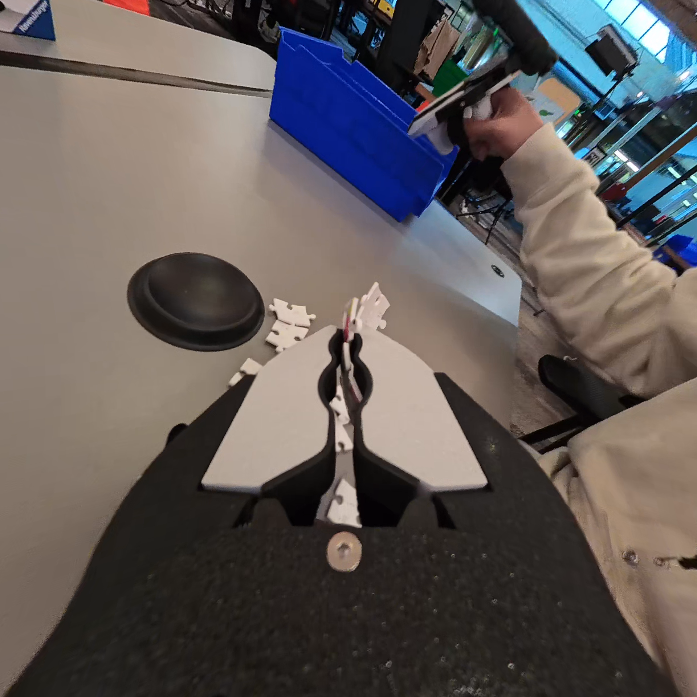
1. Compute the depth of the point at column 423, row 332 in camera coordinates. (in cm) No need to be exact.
~34 cm.
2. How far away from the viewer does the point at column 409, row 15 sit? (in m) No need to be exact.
~1.60 m.
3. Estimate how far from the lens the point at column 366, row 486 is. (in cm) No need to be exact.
~7 cm.
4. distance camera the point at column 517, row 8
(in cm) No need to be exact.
~33 cm.
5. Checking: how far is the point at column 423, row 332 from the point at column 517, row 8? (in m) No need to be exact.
~0.37 m.
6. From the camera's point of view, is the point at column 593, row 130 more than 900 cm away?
No.
